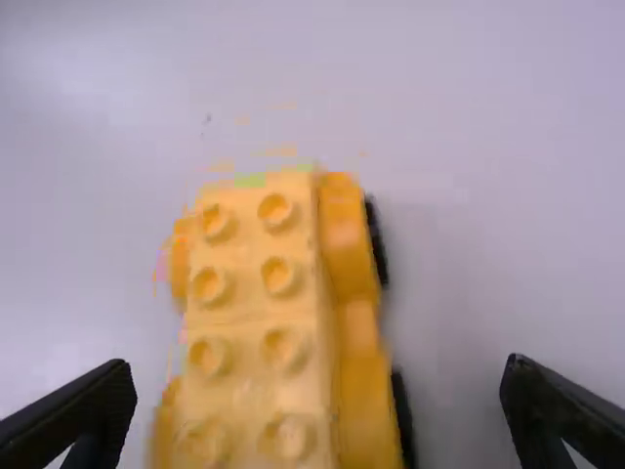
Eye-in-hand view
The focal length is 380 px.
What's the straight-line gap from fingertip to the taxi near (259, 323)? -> 2.6 cm
